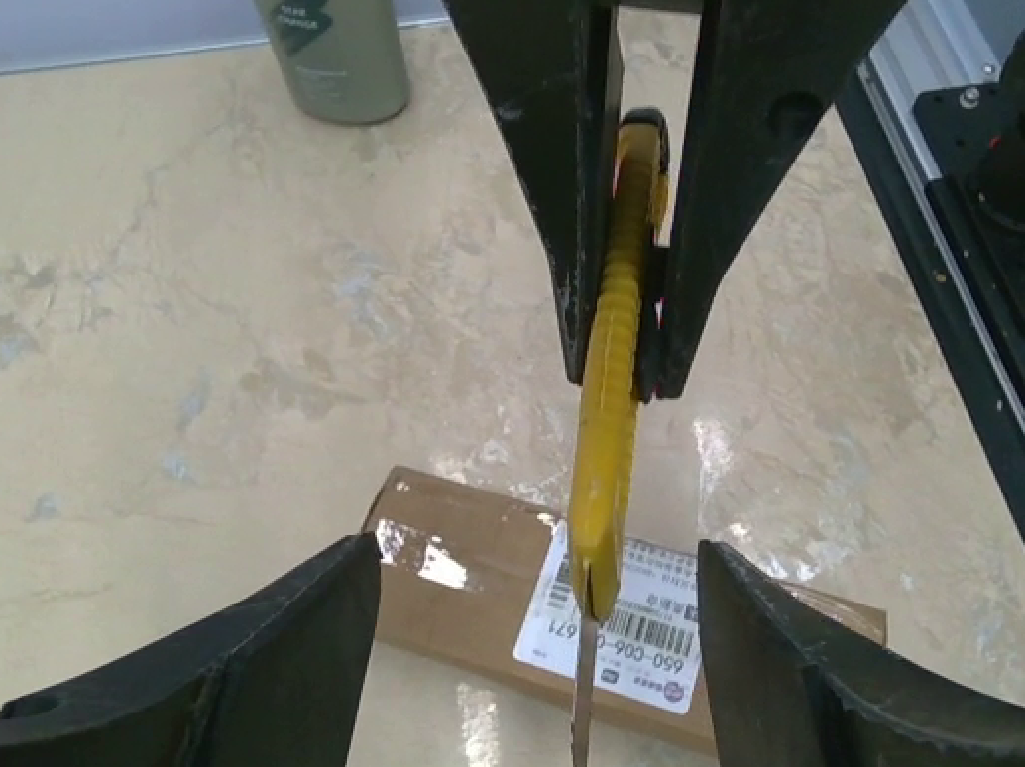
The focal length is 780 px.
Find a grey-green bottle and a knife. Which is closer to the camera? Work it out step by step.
Grey-green bottle: pixel (328, 28), depth ≈ 45.7 cm
Knife: pixel (615, 405), depth ≈ 13.7 cm
Compare the depths: 13.7 < 45.7
Closer: knife
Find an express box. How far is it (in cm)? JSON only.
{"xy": [451, 579], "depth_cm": 33.4}
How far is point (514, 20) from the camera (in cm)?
10.1
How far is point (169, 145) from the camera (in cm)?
52.1
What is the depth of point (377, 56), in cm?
48.5
